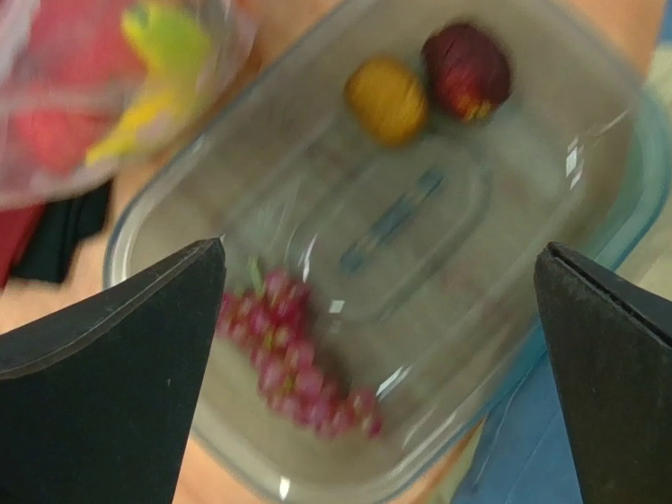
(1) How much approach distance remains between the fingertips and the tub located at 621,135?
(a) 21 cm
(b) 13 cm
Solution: a
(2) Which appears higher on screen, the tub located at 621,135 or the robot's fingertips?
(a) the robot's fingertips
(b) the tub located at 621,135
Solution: b
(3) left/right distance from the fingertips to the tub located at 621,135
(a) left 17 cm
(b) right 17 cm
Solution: b
